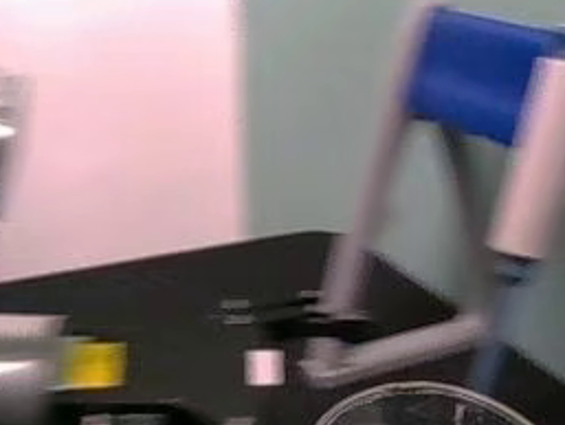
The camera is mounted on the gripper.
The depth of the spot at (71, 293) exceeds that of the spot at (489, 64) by 260 millimeters.
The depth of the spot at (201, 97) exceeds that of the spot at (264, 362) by 711 millimeters.
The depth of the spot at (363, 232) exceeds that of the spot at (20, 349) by 212 millimeters.
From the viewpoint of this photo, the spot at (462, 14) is 534 millimeters away.
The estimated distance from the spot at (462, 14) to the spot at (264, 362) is 260 millimeters.
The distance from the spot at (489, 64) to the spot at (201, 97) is 659 millimeters.
